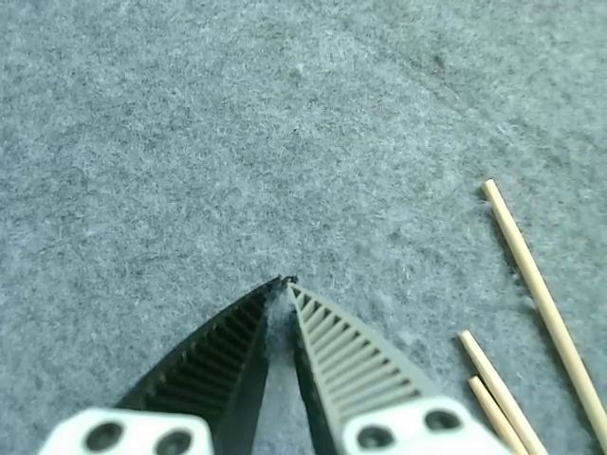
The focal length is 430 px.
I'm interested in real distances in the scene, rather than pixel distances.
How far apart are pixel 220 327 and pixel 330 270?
0.07 m

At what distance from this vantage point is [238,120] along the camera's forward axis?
187 millimetres

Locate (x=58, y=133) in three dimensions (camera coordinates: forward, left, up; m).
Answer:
(0.191, 0.109, 0.042)

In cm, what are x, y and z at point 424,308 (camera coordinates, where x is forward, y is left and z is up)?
(16.5, -4.7, -3.1)

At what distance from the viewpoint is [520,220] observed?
0.560 feet

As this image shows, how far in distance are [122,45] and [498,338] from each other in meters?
0.20

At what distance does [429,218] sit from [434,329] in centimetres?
4.3

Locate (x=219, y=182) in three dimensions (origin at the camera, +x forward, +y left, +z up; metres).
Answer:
(0.182, 0.036, 0.019)

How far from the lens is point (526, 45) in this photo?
18.6 centimetres

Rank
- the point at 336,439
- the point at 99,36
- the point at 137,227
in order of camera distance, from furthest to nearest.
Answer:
the point at 99,36, the point at 137,227, the point at 336,439

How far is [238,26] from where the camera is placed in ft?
0.65

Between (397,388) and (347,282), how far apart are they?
0.08m

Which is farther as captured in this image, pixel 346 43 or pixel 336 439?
pixel 346 43

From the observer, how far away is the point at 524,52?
0.18 m

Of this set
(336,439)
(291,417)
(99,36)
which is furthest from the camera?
(99,36)

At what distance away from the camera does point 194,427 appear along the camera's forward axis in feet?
0.24

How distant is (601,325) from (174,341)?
163 mm

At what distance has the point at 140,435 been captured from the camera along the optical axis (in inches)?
2.84

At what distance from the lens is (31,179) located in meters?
0.19

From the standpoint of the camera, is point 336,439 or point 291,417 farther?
point 291,417

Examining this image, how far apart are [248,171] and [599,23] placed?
0.17 metres

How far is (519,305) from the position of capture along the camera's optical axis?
16.4 cm
